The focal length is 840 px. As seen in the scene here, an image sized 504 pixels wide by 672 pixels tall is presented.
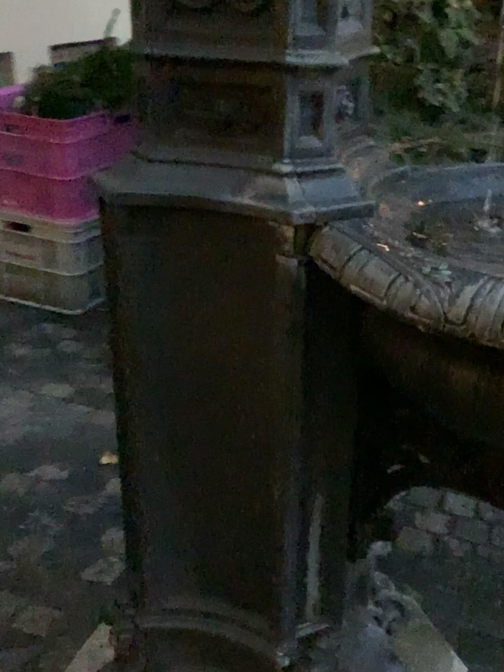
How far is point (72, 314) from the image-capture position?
10.3ft

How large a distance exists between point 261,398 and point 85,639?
2.62 ft

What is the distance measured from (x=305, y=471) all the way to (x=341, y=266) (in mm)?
331

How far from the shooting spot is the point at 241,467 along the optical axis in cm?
115

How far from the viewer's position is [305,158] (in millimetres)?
998

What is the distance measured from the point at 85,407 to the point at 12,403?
217 millimetres

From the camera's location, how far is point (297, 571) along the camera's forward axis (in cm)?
117

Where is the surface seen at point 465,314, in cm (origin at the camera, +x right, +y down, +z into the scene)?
(20, -2, 78)

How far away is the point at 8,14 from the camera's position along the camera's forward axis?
438 cm

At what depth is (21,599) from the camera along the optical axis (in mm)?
1825

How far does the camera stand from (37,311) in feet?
10.4

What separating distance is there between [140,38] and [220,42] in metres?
0.10

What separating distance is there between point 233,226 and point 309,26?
241mm

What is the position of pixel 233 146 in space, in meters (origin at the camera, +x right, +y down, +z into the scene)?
(-0.02, -0.23, 1.02)

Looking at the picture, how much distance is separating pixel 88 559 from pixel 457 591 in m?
0.86

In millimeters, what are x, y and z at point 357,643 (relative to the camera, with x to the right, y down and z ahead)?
(184, 539, 1460)

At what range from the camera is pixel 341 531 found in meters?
1.23

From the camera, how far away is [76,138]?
9.95ft
